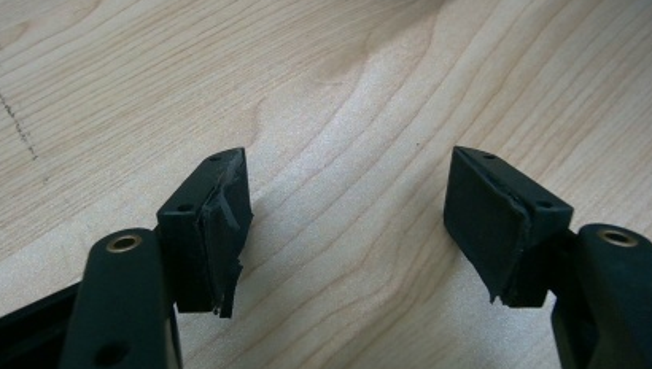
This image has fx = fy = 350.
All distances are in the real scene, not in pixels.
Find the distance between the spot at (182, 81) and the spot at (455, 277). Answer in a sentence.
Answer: The Euclidean distance from the spot at (182, 81) to the spot at (455, 277) measures 11.9 cm.
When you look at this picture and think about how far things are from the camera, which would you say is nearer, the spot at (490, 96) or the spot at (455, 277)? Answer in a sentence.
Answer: For the spot at (490, 96) versus the spot at (455, 277), closer to the camera is the spot at (455, 277).
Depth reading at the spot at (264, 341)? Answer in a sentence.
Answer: The spot at (264, 341) lies at roughly 9.3 cm from the camera.
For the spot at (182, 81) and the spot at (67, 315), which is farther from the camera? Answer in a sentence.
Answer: Comparing the spot at (182, 81) with the spot at (67, 315), the object at greater depth is the spot at (182, 81).
